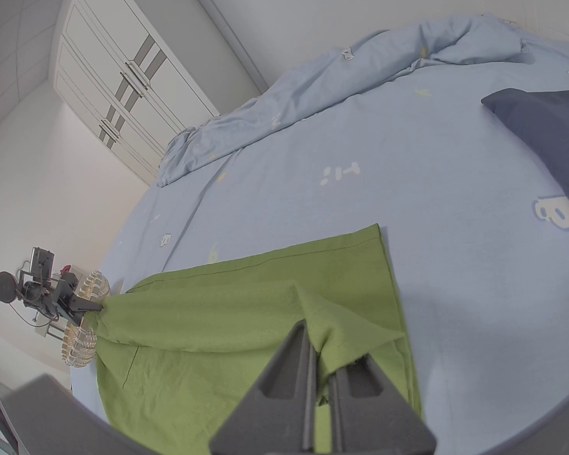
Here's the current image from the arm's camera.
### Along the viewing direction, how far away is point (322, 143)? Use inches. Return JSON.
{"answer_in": 11.5}

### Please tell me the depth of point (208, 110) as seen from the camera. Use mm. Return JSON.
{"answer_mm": 1066}

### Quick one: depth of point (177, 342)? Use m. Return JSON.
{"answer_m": 0.186}

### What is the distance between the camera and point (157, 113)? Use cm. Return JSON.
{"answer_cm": 116.7}

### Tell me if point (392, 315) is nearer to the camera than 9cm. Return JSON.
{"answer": false}

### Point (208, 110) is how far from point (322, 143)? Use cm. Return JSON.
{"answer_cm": 109.0}

